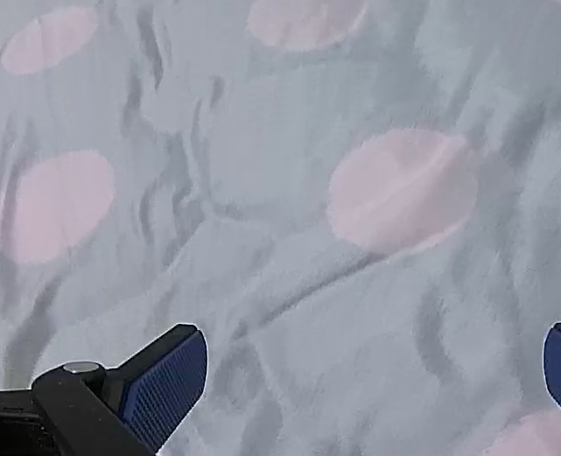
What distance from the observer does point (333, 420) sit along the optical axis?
0.783ft

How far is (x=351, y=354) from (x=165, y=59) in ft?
0.73

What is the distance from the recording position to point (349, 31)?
1.193ft

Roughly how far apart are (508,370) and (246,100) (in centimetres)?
19.7

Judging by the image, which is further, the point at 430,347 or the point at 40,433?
the point at 430,347

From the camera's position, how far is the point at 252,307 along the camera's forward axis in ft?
0.90

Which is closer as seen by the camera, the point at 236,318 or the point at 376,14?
the point at 236,318

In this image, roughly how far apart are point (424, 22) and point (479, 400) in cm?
22.2

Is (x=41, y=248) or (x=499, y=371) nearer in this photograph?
(x=499, y=371)

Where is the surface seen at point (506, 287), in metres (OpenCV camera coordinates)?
(0.091, 0.025, 0.253)

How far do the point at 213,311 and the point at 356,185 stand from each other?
0.285 ft

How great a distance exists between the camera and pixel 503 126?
0.30 m

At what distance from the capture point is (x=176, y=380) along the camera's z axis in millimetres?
135

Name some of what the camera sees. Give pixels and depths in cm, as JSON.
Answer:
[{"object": "bare spotted bedspread", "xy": [288, 33], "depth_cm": 37.3}]

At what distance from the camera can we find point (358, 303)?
0.866 feet

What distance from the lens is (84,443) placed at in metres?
0.08

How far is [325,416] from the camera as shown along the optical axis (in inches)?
9.47

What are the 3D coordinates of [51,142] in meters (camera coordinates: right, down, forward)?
(-0.134, -0.047, 0.359)
